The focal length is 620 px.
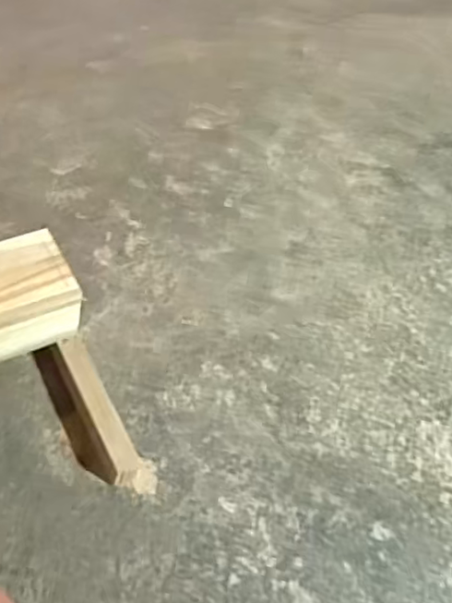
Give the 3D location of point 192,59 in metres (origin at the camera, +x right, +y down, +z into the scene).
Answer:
(-0.142, -0.963, 2.402)

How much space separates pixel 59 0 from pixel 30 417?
1.932 metres

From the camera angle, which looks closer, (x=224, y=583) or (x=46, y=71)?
(x=224, y=583)

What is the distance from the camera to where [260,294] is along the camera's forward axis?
71.99 inches

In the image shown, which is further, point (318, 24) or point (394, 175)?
point (318, 24)

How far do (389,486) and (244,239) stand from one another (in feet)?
2.567

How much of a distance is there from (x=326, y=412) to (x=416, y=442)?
21.8 centimetres

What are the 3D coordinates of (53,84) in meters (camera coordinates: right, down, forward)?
(-0.655, -0.828, 2.203)

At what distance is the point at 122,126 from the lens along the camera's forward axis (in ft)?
7.000

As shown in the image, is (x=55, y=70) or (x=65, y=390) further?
(x=55, y=70)

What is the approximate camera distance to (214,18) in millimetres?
2539

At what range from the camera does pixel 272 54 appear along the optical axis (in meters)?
2.455

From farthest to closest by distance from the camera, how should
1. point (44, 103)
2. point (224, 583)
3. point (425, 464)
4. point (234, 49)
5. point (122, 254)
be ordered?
point (234, 49)
point (44, 103)
point (122, 254)
point (425, 464)
point (224, 583)

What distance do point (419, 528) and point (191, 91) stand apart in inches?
62.88

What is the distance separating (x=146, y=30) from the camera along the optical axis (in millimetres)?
2461

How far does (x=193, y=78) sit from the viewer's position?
7.674ft

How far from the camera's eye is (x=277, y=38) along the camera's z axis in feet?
8.210

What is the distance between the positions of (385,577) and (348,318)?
0.667 meters

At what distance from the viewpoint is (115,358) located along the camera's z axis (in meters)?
1.606

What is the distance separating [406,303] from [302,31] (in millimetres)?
1270

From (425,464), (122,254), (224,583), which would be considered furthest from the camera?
(122,254)

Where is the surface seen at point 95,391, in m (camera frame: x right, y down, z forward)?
(-0.330, 0.220, 1.511)

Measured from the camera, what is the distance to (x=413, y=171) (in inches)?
89.44
